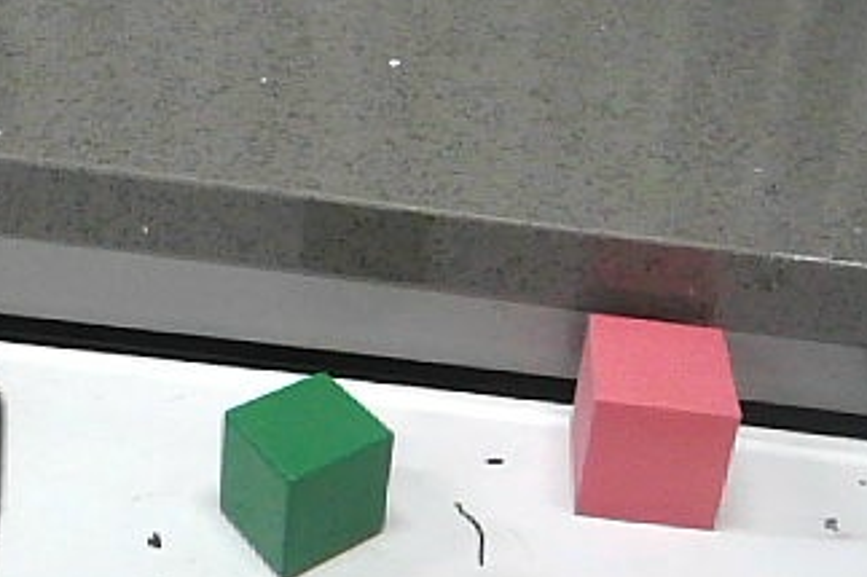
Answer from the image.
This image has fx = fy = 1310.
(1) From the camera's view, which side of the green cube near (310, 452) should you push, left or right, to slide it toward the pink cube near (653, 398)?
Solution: Left
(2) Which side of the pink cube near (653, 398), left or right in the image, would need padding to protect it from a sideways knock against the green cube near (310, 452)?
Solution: Left
